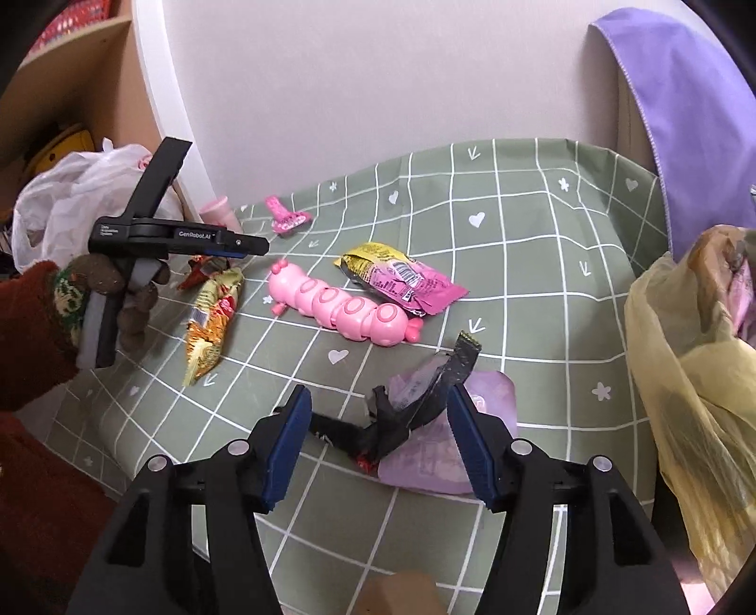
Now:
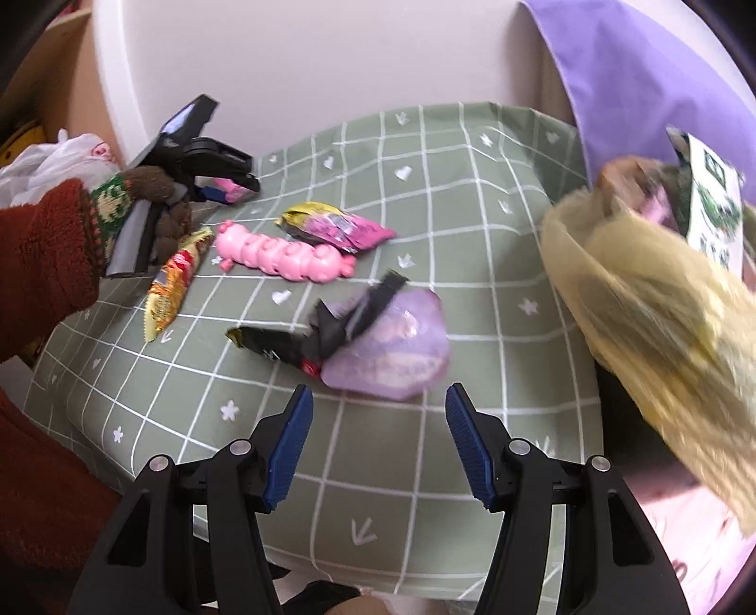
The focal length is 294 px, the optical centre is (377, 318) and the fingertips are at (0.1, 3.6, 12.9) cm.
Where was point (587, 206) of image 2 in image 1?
[675, 282]
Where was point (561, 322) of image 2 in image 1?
[632, 414]
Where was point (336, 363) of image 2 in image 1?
[394, 458]
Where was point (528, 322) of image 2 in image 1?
[599, 409]
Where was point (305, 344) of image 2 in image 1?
[361, 436]
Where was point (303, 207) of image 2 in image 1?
[365, 251]
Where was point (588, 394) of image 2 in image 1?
[645, 497]
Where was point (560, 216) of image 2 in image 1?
[645, 290]
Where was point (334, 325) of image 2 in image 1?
[394, 417]
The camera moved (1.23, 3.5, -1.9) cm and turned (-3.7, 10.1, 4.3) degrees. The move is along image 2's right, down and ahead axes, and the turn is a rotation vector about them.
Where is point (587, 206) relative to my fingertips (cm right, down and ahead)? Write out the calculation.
In image 1: (675, 282)
Lens distortion: too large to triangulate
Estimated depth ≈ 14.0 cm
Right of the camera ≈ 13.2 cm
Down from the camera ≈ -7.1 cm
From the fingertips = (right, down, depth) - fingertips = (13.2, -7.1, 14.0) - (0.1, 3.6, 12.9) = (13.1, -10.7, 1.1) cm
Would closing now pinch that exact spot? no
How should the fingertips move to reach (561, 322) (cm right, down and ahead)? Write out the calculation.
In image 1: (632, 414)
Lens distortion: too large to triangulate
Estimated depth ≈ 16.7 cm
Right of the camera ≈ 12.2 cm
Down from the camera ≈ 0.3 cm
From the fingertips = (right, down, depth) - fingertips = (12.2, 0.3, 16.7) - (0.1, 3.6, 12.9) = (12.1, -3.3, 3.8) cm
Would closing now pinch that exact spot? no
